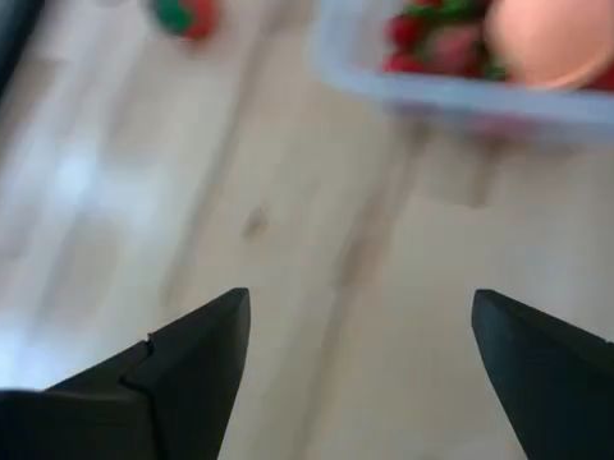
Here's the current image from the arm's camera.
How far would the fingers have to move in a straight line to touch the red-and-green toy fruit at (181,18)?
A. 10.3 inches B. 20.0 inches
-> A
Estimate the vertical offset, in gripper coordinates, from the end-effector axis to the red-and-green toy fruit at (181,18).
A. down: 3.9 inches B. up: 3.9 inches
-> B
